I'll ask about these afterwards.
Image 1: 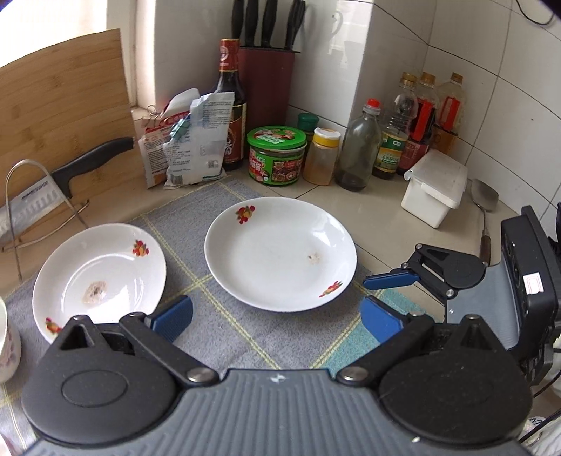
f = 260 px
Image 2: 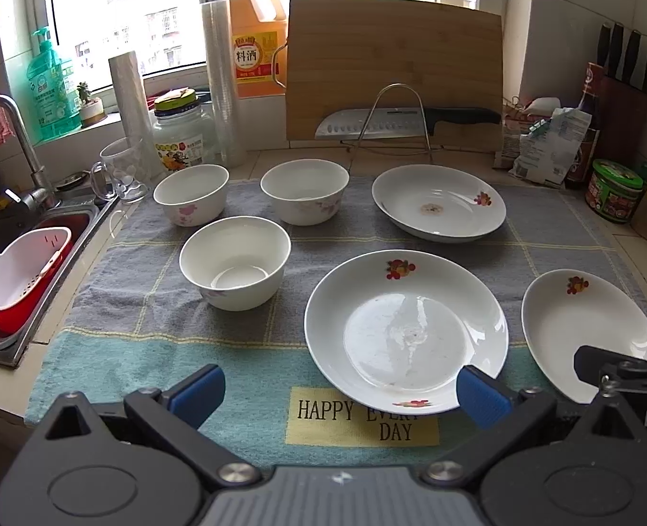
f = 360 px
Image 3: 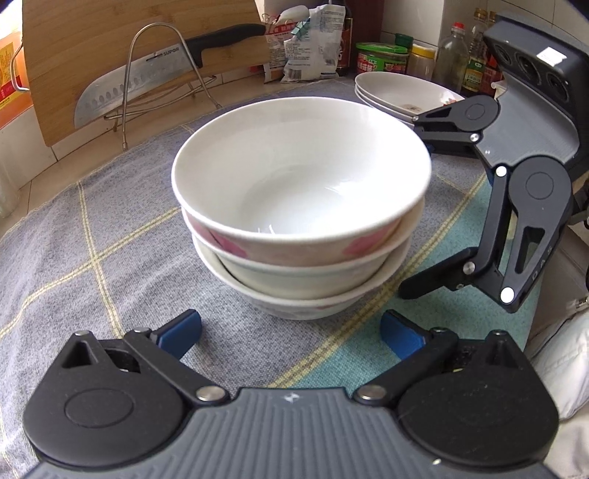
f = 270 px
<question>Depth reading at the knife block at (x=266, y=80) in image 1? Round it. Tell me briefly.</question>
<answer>About 16 inches.</answer>
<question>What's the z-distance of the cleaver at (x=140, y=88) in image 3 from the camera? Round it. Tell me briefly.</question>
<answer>Approximately 10 inches.</answer>
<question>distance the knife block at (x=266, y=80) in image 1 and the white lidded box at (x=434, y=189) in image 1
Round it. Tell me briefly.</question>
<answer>Estimated: 14 inches.</answer>
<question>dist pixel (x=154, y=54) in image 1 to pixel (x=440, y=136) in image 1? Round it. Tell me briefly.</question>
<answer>Looks like 27 inches.</answer>
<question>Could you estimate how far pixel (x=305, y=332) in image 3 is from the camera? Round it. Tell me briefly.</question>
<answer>Estimated at 6 inches.</answer>
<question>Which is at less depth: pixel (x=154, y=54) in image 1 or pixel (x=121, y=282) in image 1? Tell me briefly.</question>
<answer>I'd say pixel (x=121, y=282) in image 1.</answer>
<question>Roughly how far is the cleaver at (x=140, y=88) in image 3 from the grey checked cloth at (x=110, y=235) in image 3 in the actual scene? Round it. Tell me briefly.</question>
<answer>Approximately 8 inches.</answer>
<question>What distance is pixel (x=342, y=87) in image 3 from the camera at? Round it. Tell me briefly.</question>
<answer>Its depth is about 16 inches.</answer>
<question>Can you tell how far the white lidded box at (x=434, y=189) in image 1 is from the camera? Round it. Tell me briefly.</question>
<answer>The white lidded box at (x=434, y=189) in image 1 sits about 15 inches away.</answer>
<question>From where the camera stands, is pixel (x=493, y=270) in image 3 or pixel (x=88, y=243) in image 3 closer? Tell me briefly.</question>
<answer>Pixel (x=493, y=270) in image 3 is closer to the camera.</answer>
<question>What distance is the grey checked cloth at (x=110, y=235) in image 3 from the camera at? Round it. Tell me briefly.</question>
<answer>It's 7 inches away.</answer>
